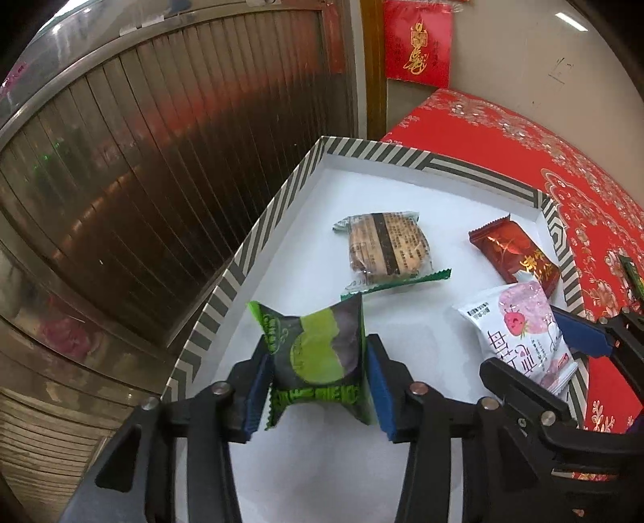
> Could you tell me how far apart point (421, 365) and point (480, 338) really are? Use m. Roughly is fine.
0.04 m
> Give me the range from the camera to point (299, 209). Use m. Roughly is fine.
0.19 m
> Distance of point (232, 446) relative to point (162, 268)? Use m. Roughly is fine.
0.30 m
> Estimate how far point (299, 209) lies from point (281, 387) in the physical scene. Use m. Roughly is fine.
0.14 m
> Range to point (365, 286)? Use m. Roughly is fine.
0.13 m
> What depth would a depth sensor at the camera report for point (162, 268)? Use m. Roughly is fine.
0.31 m
> Measured from the camera, is point (421, 365) farther than point (281, 387)? Yes or no?
yes
> What depth does the camera see point (480, 338) at? Use m. Roughly is fine.
0.10 m
